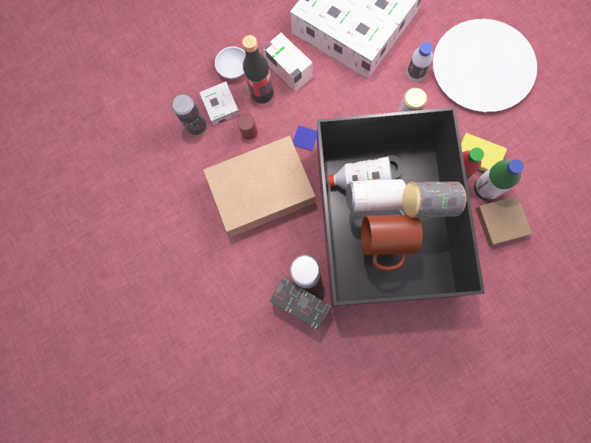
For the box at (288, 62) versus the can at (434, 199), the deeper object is the box.
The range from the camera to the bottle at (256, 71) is 41.2 inches.
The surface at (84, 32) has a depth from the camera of 49.6 inches.
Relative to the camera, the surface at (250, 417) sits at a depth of 40.9 inches.
